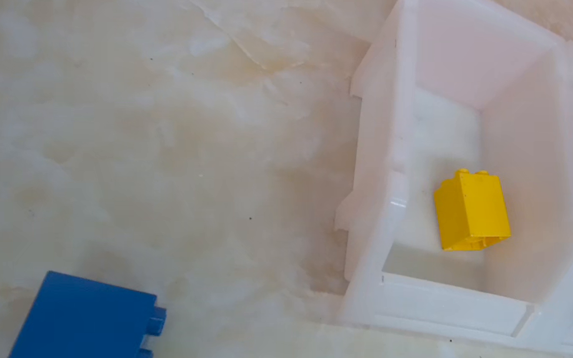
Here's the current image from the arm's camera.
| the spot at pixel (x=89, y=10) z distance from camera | 10 inches |
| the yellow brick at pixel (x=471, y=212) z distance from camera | 9 inches |
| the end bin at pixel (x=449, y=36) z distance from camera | 10 inches |
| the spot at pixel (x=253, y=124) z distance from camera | 10 inches |
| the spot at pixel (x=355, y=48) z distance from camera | 12 inches |
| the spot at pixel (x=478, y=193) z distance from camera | 9 inches |
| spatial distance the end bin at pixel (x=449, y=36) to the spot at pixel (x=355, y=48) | 3 inches |
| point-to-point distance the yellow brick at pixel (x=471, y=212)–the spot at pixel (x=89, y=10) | 9 inches |
